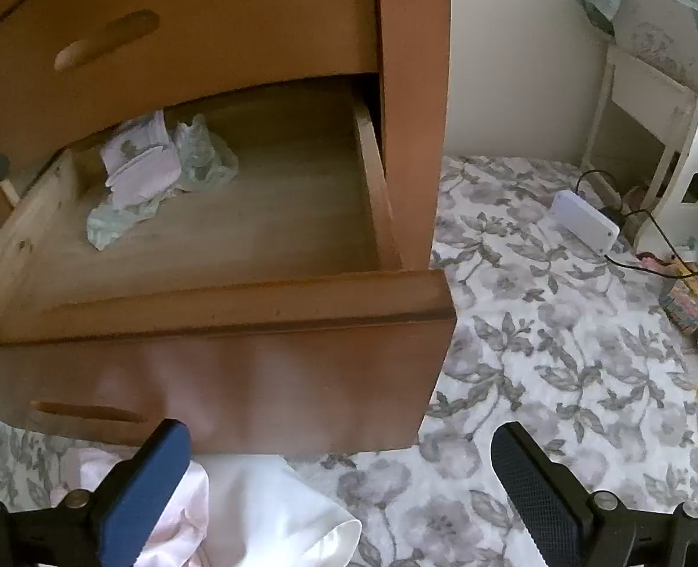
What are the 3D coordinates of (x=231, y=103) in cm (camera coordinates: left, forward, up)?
(11.7, 32.4, 18.7)

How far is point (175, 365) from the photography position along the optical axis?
112mm

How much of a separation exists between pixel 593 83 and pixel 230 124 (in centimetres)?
65.1

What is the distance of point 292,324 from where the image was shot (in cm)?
9.8

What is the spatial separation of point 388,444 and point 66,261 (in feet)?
1.09

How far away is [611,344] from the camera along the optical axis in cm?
36.2

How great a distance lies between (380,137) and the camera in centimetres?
26.6

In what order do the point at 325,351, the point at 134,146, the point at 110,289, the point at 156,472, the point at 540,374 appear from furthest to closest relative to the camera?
the point at 540,374
the point at 134,146
the point at 110,289
the point at 325,351
the point at 156,472

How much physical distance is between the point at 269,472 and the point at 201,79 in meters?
0.28

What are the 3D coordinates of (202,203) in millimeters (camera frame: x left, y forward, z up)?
(130, 300, 74)

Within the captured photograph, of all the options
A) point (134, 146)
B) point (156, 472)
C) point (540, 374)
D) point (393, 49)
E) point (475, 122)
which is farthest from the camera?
point (475, 122)

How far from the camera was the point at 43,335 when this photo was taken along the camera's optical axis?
10.0 centimetres

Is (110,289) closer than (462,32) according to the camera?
Yes

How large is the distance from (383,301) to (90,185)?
441 mm

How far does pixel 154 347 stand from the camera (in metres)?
0.10

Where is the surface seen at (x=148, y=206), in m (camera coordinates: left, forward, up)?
(0.185, 0.295, 0.076)

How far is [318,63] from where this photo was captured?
8.30 inches

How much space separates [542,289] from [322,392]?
393 millimetres

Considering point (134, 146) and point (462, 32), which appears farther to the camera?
point (462, 32)

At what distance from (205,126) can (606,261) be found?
56.4cm

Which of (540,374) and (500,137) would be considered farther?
(500,137)

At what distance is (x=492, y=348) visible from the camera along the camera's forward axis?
0.37 m

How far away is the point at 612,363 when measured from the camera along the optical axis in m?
0.34
